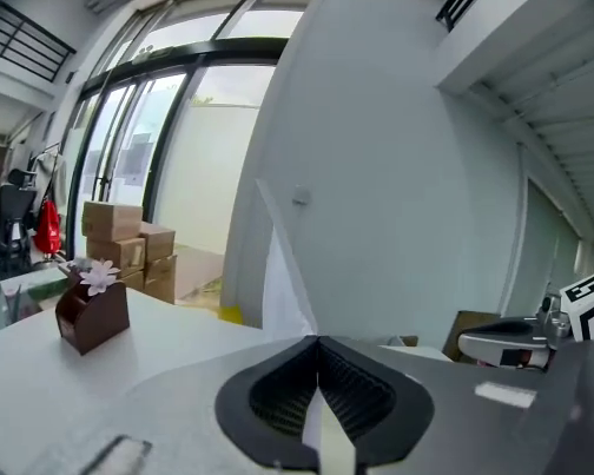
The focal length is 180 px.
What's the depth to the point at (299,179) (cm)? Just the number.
99.1
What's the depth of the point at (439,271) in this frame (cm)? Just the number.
96.6
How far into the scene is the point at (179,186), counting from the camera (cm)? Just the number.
135.3
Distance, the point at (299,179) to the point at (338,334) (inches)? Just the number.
38.2
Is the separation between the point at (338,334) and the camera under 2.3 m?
yes
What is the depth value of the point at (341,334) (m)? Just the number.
1.010
